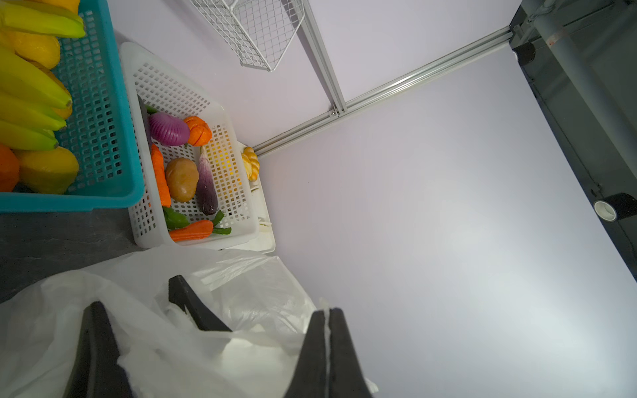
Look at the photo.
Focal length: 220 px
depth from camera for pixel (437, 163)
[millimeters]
Its depth is about 721 millimeters.

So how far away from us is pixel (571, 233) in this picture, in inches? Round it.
Pixel (571, 233) sits about 24 inches away.

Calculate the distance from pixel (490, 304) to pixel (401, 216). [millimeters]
The distance is about 322 millimeters.

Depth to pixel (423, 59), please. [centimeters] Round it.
Approximately 72 centimeters.

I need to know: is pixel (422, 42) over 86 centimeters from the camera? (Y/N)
N

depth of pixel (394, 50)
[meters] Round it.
It's about 0.65 meters away.

